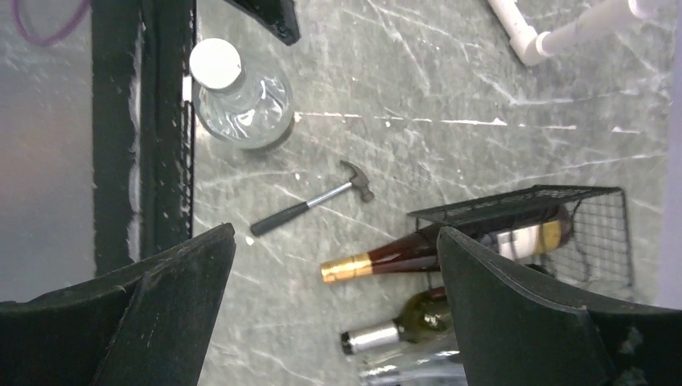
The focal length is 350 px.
If I drag the small hammer at column 359, row 181 straight toward the wine bottle at column 529, row 233, which way does it move in the image, right or left? Answer in JSON.
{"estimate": "right"}
Pushing it away from the image centre, which direction does the wine bottle at column 529, row 233 go: left or right? Answer in JSON.
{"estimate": "right"}
